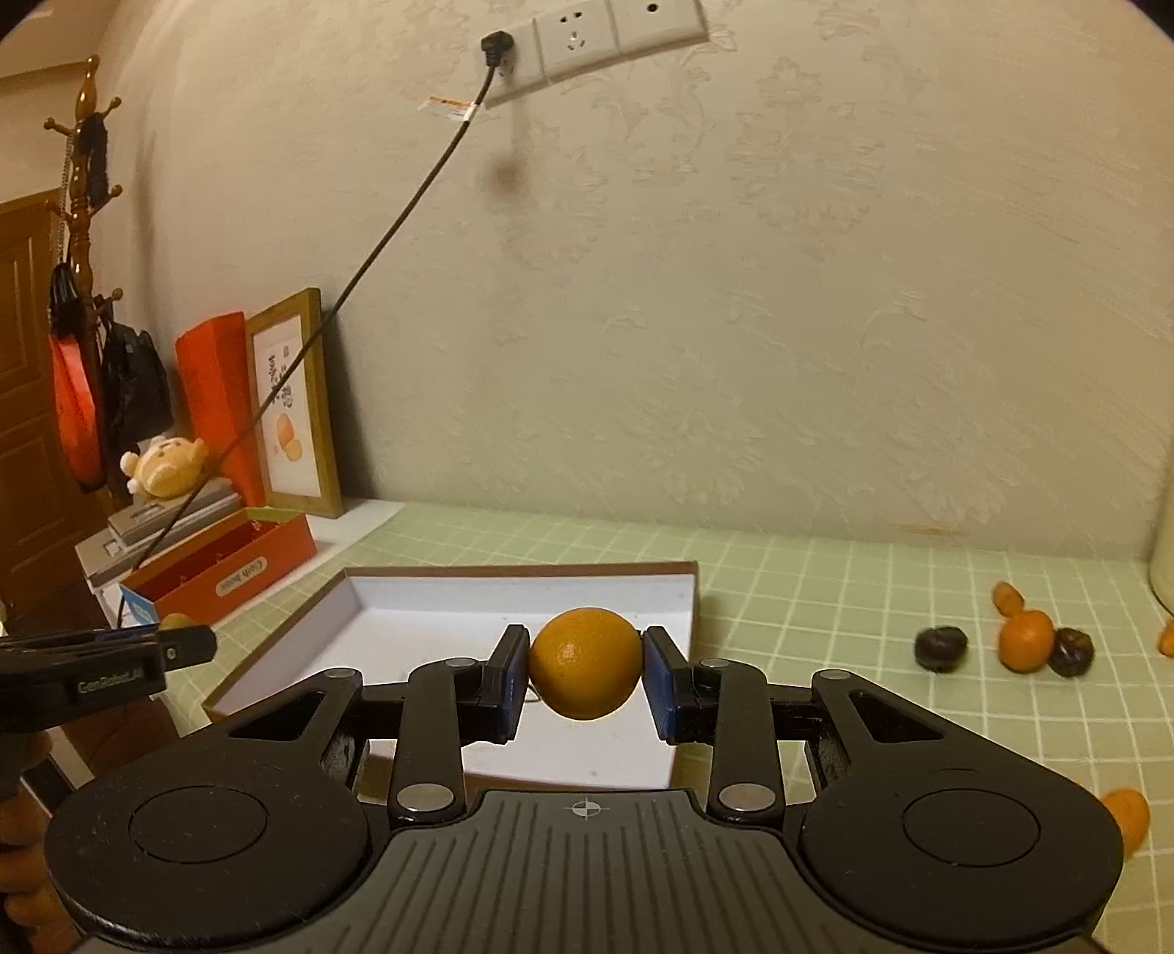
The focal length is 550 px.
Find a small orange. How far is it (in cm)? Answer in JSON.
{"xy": [585, 657], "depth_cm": 12.4}
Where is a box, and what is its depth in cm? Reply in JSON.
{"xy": [242, 555], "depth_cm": 53.5}
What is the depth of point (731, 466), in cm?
51.8
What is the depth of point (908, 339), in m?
0.388
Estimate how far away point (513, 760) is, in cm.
29.7
